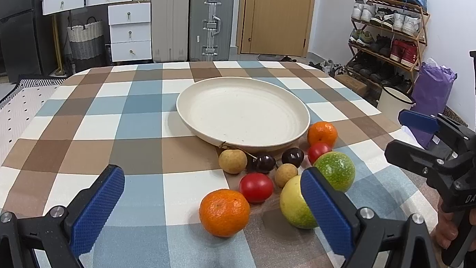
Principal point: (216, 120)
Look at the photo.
Question: Report x, y, z in centimeters for the tangerine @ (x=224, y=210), relative to the camera, with axes x right, y down, z forward.
Answer: (1.1, 9.2, 17.0)

